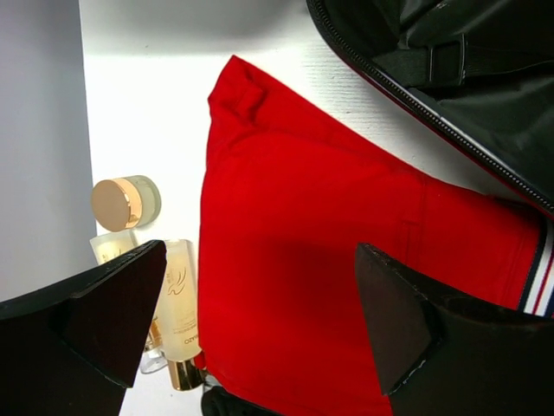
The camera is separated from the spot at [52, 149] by 398 millimeters.
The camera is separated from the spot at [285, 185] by 288 millimeters.
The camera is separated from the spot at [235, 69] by 295 millimeters.
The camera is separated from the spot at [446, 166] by 262 millimeters.
